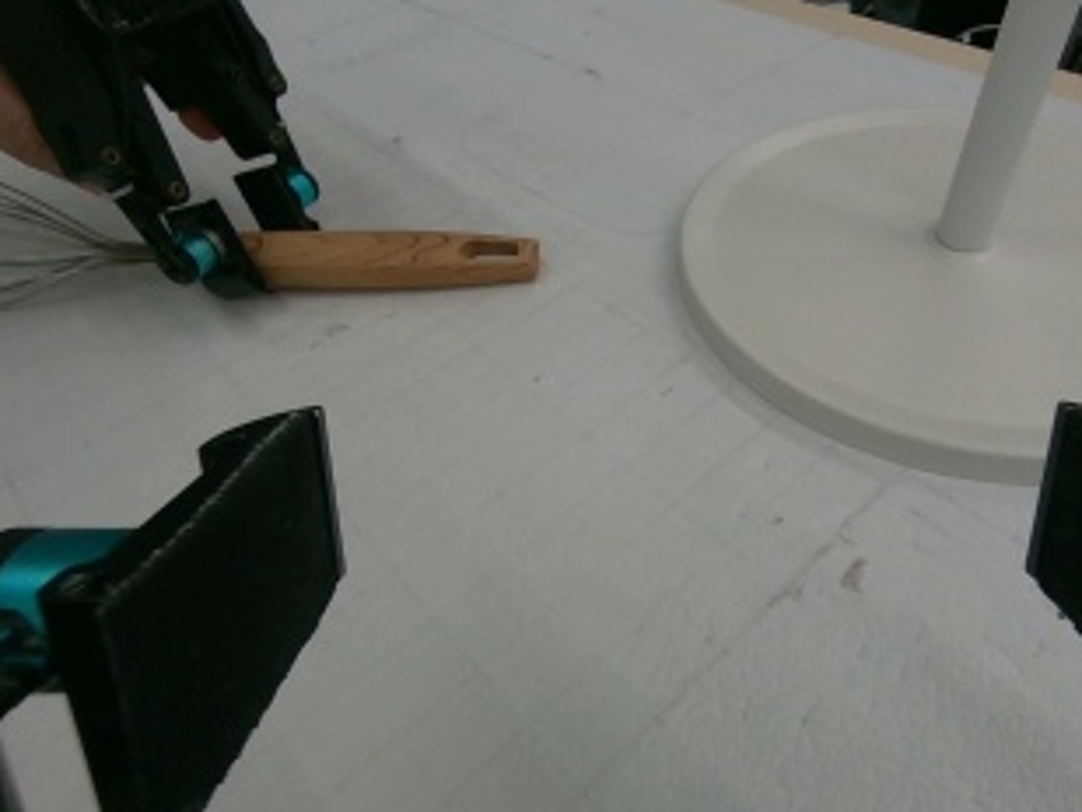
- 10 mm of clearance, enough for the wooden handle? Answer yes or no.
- no
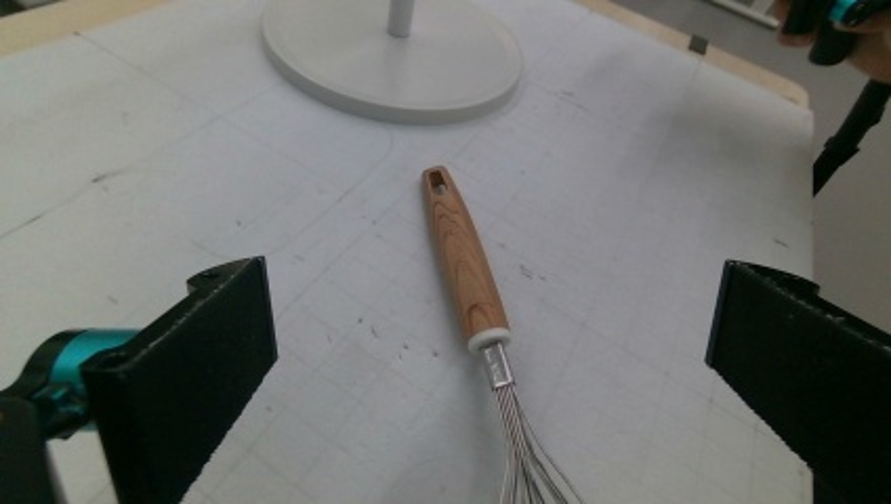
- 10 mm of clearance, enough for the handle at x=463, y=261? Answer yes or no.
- no
